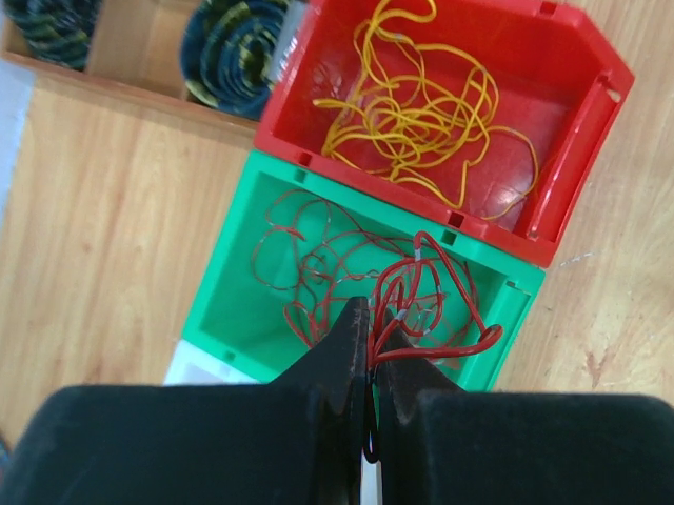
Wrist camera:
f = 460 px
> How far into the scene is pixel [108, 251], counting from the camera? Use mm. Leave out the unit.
395
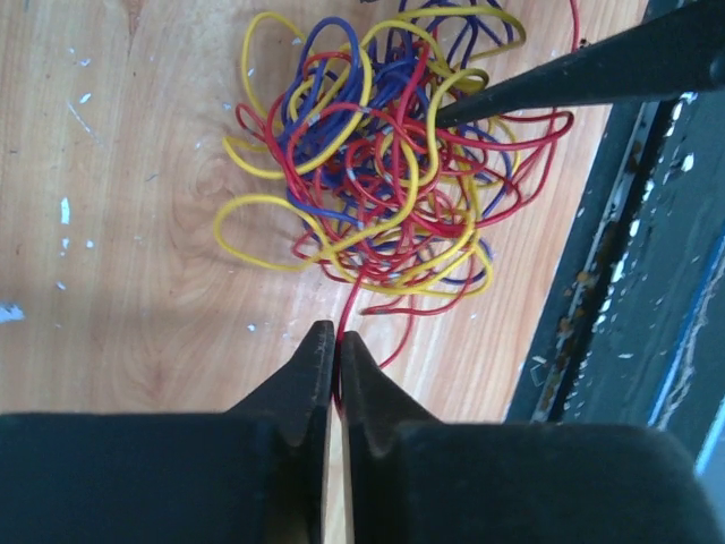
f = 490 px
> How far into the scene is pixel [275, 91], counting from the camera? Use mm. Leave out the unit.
175
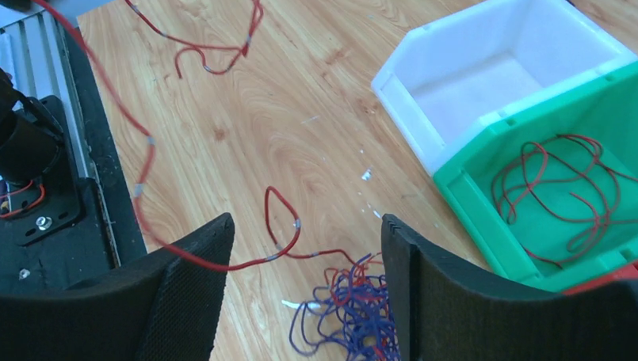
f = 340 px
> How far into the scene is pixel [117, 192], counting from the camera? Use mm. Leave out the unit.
386
